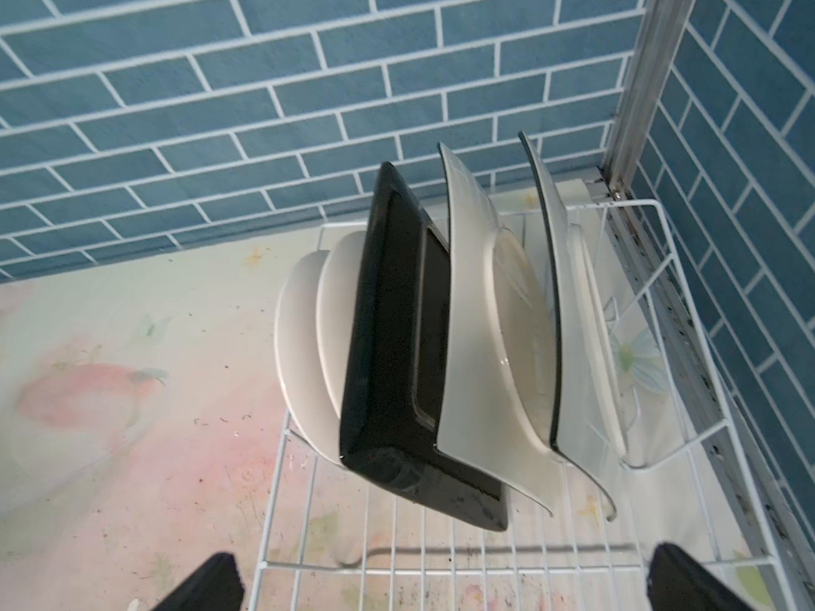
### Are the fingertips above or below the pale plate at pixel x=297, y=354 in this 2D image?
Below.

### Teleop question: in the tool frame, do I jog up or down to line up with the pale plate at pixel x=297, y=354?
Down.

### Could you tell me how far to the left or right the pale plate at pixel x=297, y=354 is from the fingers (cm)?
10 cm left.

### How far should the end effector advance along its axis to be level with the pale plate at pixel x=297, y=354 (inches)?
8 in.

